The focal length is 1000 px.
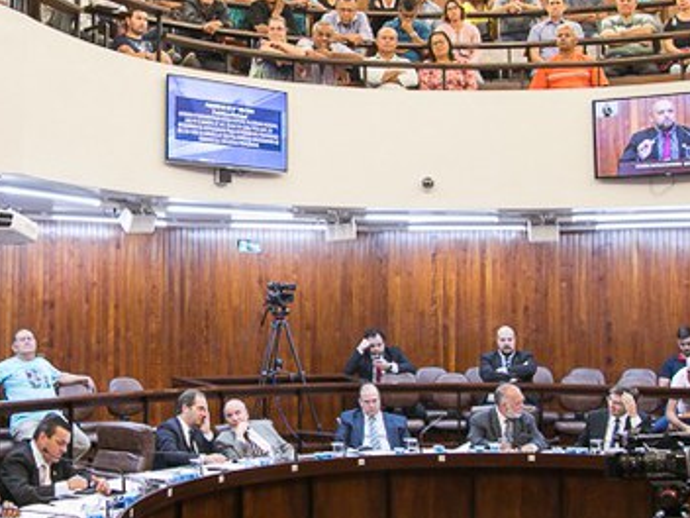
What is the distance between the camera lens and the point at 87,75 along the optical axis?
8090 millimetres

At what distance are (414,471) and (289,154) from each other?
3887 millimetres

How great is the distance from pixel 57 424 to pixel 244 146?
443 cm

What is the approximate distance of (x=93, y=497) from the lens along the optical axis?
534 cm

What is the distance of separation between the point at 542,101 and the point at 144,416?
516 centimetres

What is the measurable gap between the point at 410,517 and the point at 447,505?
0.28 metres

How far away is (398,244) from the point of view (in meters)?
12.6

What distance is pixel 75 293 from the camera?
35.5ft

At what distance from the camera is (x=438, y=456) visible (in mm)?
7295

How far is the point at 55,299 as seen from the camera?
10653mm

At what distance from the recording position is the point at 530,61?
34.8ft

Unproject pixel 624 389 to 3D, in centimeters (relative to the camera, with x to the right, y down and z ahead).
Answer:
(218, 102, 842)

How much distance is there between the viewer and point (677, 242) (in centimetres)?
1210

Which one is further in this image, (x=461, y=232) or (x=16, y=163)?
(x=461, y=232)

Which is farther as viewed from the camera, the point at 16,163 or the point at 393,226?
the point at 393,226

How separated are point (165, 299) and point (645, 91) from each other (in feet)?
18.4

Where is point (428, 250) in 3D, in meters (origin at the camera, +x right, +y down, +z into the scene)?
(1.00, -0.12, 12.55)

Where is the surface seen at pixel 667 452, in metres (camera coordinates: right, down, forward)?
(1.48, 0.89, 4.99)

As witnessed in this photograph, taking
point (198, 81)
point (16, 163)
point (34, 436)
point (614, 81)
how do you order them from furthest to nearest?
point (614, 81), point (198, 81), point (16, 163), point (34, 436)

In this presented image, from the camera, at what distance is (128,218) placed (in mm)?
9258

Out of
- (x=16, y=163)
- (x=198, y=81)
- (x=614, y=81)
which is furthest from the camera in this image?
(x=614, y=81)

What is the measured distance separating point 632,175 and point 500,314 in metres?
2.78

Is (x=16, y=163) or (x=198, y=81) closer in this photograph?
(x=16, y=163)
